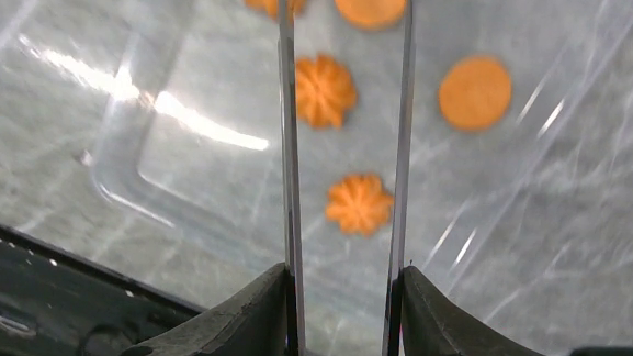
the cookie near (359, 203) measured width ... 4.1 centimetres
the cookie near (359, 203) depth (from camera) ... 27.5 centimetres
